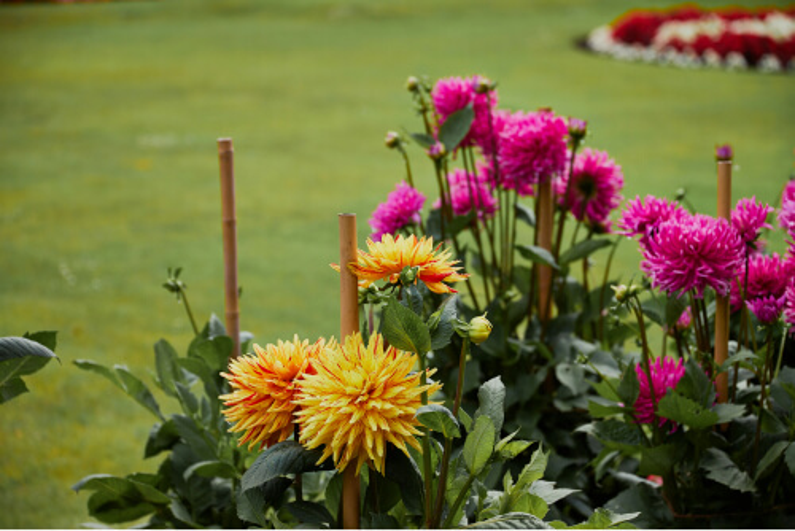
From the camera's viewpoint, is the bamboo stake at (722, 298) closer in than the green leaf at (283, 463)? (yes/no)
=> no
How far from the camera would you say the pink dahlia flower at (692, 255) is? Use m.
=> Approximately 2.10 meters.
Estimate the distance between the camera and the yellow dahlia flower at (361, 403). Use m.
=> Depth: 1.73 meters.
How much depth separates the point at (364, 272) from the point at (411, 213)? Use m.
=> By about 0.81 meters.
